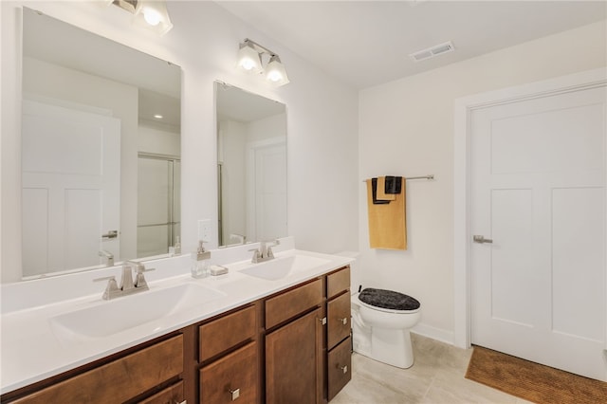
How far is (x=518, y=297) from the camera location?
213cm

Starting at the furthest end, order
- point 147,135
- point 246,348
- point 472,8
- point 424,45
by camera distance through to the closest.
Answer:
1. point 424,45
2. point 472,8
3. point 147,135
4. point 246,348

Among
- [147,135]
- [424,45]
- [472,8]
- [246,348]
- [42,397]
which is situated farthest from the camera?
[424,45]

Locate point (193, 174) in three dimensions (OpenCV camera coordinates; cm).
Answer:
(-61, -16, 151)

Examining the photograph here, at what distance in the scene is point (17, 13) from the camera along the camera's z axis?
39.9 inches

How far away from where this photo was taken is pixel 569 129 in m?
1.94

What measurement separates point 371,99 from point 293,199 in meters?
1.48

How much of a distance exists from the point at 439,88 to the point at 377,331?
7.00 ft

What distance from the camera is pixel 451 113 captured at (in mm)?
2346

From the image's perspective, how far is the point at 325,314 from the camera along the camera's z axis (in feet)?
5.17

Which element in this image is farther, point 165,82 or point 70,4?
point 165,82

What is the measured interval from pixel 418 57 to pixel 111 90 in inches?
85.7

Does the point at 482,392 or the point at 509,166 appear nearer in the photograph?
the point at 482,392

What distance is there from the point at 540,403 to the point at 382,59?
261cm

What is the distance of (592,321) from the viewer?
1874 millimetres

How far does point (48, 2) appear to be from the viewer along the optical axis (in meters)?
1.07

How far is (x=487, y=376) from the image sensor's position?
6.26 ft

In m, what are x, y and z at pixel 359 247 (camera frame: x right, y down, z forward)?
(0.60, 0.49, 2.89)

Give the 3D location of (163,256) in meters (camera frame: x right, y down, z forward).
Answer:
(-0.70, 0.27, 1.36)

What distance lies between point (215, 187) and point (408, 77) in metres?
2.10

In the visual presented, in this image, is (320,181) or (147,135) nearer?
(147,135)

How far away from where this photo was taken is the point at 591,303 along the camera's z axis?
6.16 feet

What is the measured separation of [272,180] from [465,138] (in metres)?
1.64
